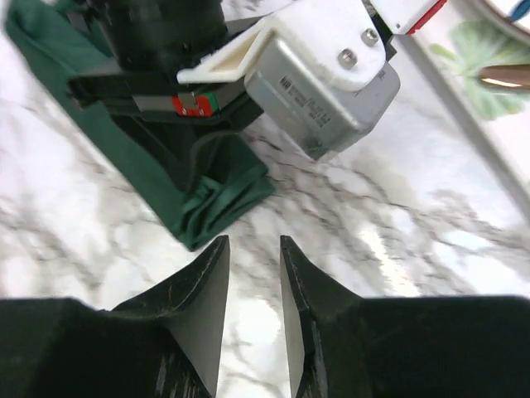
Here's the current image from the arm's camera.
<question>Is the cloth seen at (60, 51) beyond where the jaws end up after a 0.09 meters advance along their pointing direction? Reply YES or NO.</question>
<answer>YES</answer>
<question>Which way should I jog the tool to line it up with the cloth, left or right?</question>
<answer>left</answer>
